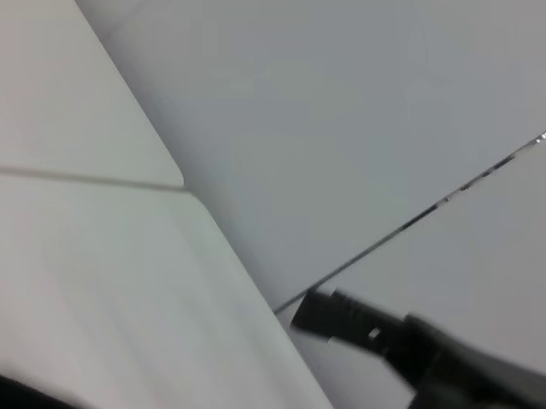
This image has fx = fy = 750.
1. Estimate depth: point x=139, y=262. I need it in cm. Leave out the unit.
60.5
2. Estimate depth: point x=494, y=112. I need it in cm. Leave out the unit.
76.1
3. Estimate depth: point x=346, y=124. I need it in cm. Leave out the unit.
80.2
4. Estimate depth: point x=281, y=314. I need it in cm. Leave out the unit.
82.3
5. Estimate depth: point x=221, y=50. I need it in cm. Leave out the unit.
83.8
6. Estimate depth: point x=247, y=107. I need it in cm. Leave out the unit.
83.2
